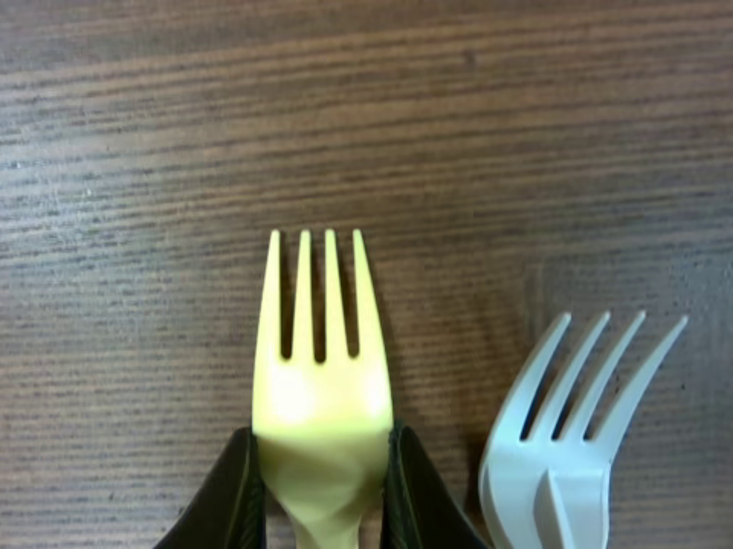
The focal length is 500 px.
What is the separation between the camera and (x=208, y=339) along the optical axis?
98 mm

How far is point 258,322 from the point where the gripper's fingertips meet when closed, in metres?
0.028

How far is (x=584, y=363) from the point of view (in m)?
0.105

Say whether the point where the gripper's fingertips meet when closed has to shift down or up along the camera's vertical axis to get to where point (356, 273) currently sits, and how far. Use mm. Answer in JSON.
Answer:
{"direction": "up", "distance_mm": 34}

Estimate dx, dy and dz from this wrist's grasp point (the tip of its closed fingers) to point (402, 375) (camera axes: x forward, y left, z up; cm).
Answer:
(0.7, -1.6, 1.3)

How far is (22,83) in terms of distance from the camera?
0.092 meters

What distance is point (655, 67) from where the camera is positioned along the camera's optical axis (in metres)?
0.103

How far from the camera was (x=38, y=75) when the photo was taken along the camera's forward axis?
0.301 ft

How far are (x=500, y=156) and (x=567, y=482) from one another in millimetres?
67

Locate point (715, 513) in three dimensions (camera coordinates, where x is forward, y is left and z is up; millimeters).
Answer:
(111, -74, -51)

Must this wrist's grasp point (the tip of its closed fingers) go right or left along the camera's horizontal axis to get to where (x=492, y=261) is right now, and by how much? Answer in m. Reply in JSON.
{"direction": "right", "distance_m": 0.034}

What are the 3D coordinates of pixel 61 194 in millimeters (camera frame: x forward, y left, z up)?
(93, 60, 16)

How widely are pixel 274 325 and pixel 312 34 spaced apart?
5.7 centimetres

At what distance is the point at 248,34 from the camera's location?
0.312 feet

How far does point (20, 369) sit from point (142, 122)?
2.19 inches

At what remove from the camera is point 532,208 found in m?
0.103

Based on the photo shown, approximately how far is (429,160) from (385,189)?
0.011 meters

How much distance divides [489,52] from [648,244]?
0.166ft

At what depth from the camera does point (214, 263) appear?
9.7 cm

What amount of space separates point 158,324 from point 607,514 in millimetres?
100

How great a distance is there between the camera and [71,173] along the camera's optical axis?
0.093 m

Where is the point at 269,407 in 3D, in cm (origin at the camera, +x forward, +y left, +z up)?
(9.0, 1.8, -2.5)
